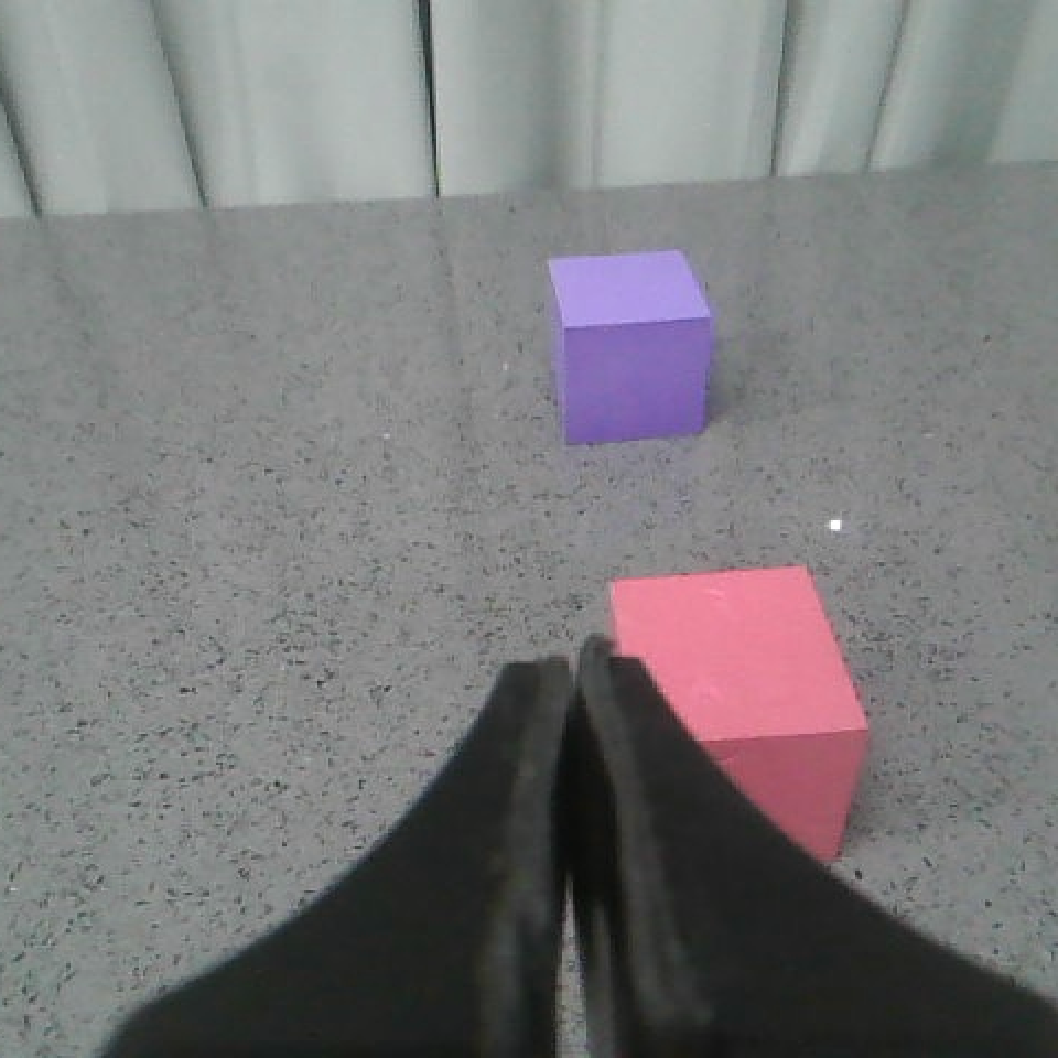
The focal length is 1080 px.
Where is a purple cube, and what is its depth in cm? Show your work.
Pixel: (629, 314)
Opposite edges: (625, 255), (640, 437)
Size in pixels = √((640 − 625)² + (437 − 255)²) = 183 px
Real size ≈ 8.1 cm
Depth = focal length × real size / size in pixels = 1080 × 8.1 / 183 = 47.8 cm
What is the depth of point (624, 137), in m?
0.666
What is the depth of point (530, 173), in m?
0.676
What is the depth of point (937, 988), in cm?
6.2
